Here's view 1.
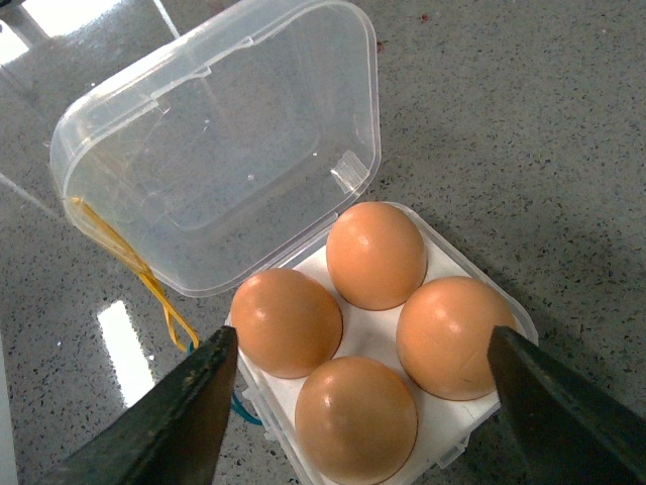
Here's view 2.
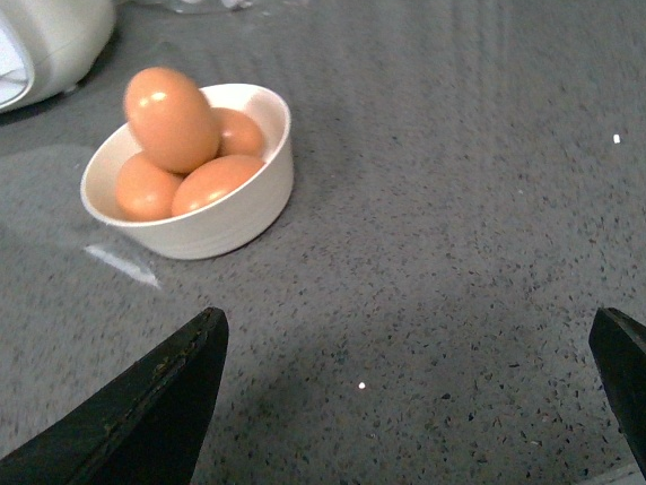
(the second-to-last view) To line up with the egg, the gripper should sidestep right.
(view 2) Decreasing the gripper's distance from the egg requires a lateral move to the left.
